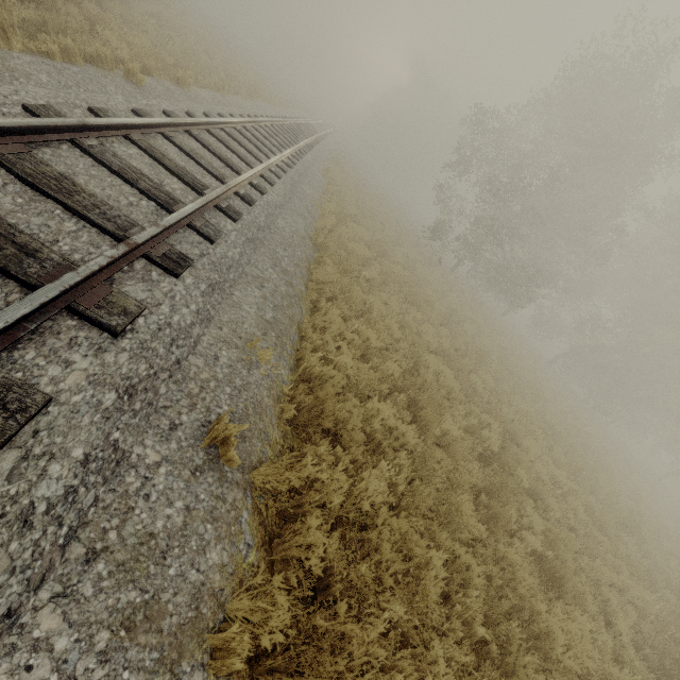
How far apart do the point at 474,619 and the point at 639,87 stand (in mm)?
27271

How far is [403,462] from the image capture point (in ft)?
16.7

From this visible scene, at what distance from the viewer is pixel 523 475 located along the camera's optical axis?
7.71m

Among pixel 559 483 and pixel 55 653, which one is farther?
pixel 559 483

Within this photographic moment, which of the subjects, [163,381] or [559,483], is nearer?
[163,381]

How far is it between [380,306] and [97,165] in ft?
20.8

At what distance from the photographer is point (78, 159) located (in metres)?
4.06

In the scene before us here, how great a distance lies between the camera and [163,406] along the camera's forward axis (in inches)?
112

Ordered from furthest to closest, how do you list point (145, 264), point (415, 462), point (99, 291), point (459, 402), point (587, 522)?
point (587, 522) → point (459, 402) → point (415, 462) → point (145, 264) → point (99, 291)

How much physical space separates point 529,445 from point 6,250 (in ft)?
36.4

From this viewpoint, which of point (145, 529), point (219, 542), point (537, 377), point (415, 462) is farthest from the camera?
point (537, 377)

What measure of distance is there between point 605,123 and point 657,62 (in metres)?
5.37

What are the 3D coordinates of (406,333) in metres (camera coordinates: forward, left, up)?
(9.60, -1.88, 0.20)

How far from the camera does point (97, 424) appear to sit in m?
2.29

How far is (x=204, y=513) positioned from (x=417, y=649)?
8.06 ft

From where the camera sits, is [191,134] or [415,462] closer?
[415,462]

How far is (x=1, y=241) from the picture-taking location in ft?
8.57

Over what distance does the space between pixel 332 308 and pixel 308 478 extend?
4.14m

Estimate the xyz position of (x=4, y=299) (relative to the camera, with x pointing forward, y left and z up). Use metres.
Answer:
(2.41, 2.37, 0.29)

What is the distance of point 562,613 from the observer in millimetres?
5117

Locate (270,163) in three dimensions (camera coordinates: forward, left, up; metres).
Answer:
(9.52, 1.95, 4.96)

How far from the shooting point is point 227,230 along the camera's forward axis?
18.1ft
